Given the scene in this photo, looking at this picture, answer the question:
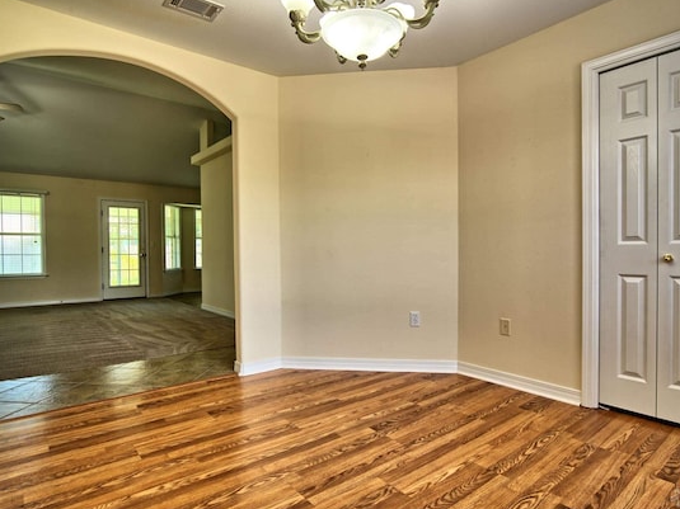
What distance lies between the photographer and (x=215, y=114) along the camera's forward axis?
649 cm

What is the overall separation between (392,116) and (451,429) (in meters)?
2.44

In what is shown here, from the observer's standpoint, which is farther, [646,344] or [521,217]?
[521,217]

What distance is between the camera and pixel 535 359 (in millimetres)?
2837

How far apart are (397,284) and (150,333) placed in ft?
11.4

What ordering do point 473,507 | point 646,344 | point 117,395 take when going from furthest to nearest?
point 117,395, point 646,344, point 473,507

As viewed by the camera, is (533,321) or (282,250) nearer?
(533,321)

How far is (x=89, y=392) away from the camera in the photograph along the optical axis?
9.42 ft

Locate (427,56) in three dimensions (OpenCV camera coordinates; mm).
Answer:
(682, -1546, 3086)

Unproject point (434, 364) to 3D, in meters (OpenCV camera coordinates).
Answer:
(0.79, 0.94, 3.33)

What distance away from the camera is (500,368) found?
3.04m

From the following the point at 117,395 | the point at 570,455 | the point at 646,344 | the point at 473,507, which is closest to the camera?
the point at 473,507

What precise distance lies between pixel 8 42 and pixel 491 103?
3.22 meters

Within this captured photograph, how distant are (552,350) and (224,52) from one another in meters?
3.26

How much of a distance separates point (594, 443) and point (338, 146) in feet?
8.89

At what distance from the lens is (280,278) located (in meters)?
3.53

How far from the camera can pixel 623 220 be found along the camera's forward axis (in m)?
2.42

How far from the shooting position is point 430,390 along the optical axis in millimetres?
2892

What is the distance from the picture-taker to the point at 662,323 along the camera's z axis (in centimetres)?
228

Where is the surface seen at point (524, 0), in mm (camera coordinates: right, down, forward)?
(1110, -1532, 2395)

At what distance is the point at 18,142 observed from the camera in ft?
21.3

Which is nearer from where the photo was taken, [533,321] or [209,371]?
[533,321]

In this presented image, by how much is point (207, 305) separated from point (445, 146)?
515cm
